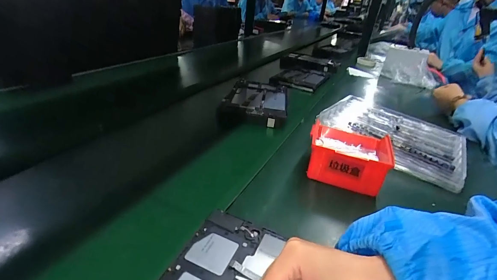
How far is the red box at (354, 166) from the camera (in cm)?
47.1
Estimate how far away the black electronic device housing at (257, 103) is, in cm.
69.8
